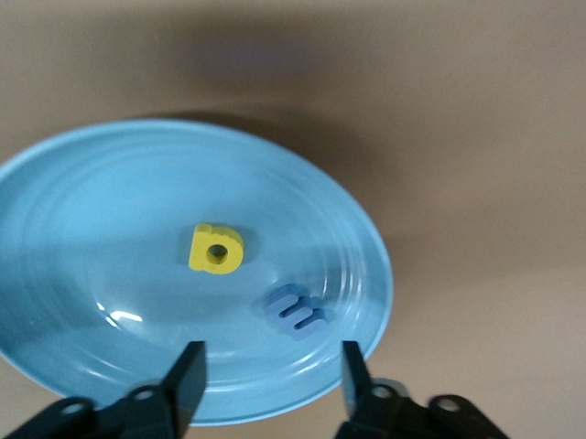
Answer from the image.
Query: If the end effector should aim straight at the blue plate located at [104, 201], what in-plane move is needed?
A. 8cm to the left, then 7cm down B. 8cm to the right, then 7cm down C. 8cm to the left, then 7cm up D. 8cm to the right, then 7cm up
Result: C
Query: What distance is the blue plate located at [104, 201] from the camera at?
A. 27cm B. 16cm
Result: B
